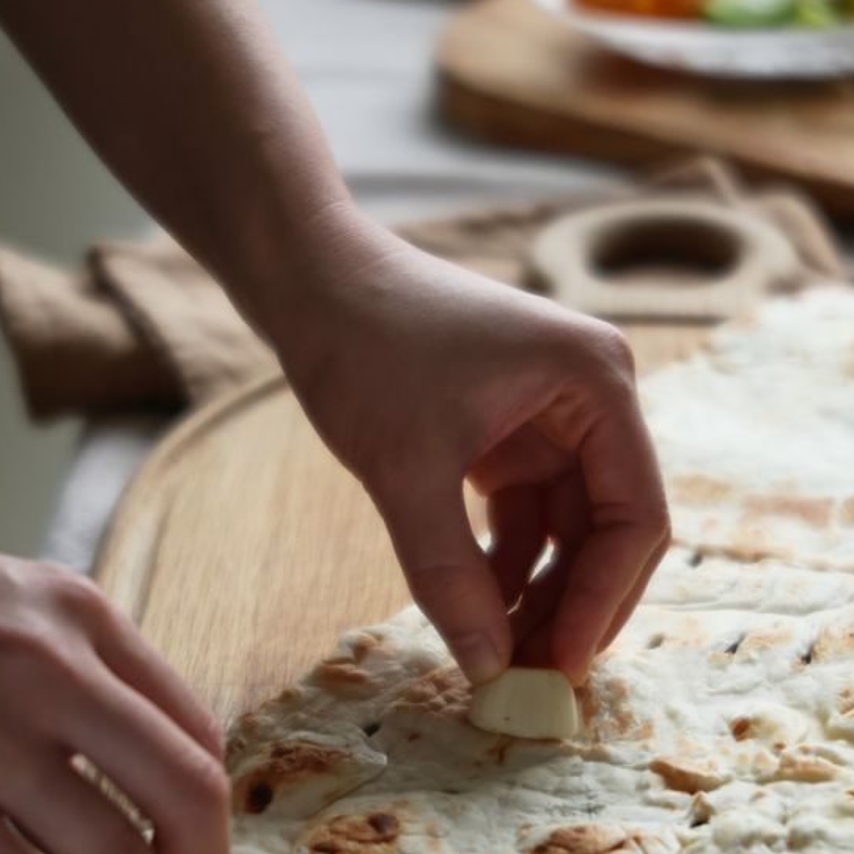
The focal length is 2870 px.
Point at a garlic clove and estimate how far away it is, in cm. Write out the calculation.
Pixel: (526, 705)
Opposite edges: (472, 703), (576, 708)
Size in pixels = √((576 − 472)² + (708 − 703)²) = 104 px
Actual size ≈ 2.9 cm
Depth = focal length × actual size ÷ size in pixels = 2870 × 2.9 ÷ 104 = 80.0 cm
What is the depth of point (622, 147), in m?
1.214
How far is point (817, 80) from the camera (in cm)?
123.1
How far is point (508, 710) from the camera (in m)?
0.787
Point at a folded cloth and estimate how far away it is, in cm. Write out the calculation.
Pixel: (213, 348)
Opposite edges: (11, 348), (810, 203)
Size in pixels = √((810 − 11)² + (348 − 203)²) = 812 px
Actual size ≈ 29.8 cm
Depth = focal length × actual size ÷ size in pixels = 2870 × 29.8 ÷ 812 = 105.3 cm
